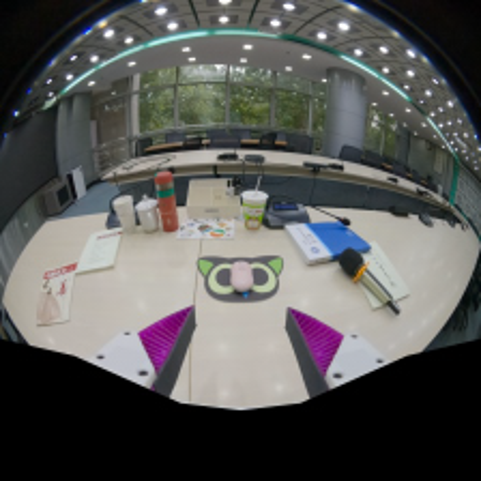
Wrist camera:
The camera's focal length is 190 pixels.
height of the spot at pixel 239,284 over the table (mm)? 28
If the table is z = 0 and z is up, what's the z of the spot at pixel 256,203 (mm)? 115
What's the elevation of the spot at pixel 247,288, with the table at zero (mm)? 21
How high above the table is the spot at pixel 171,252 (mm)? 0
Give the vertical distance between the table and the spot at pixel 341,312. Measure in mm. 0
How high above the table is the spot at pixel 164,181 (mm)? 197
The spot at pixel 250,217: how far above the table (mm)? 64
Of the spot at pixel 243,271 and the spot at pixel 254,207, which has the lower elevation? spot at pixel 243,271
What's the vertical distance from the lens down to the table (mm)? 376
